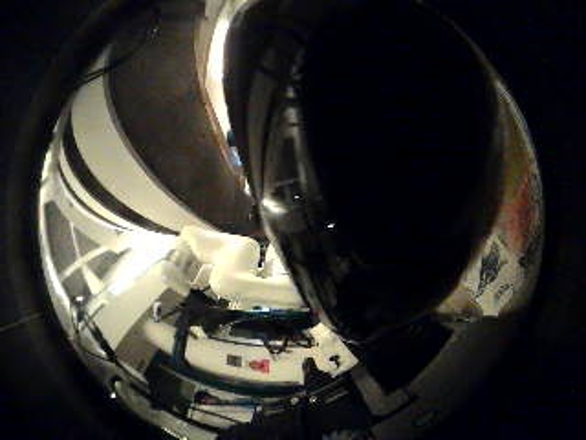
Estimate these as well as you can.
Check whether the distance from the camera to pixel [229, 275] is below 200 millimetres. Yes or no? Answer: No.
In terms of distance to the camera, which is greater: pixel [286, 285] or pixel [253, 253]? Answer: Pixel [253, 253].
I'd like the distance from the camera to pixel [266, 303]. Answer in mm. Roughly is fine. Answer: 236 millimetres.
Depth estimate for pixel [282, 290], please. Answer in mm. Roughly is fine. Answer: 243 millimetres.
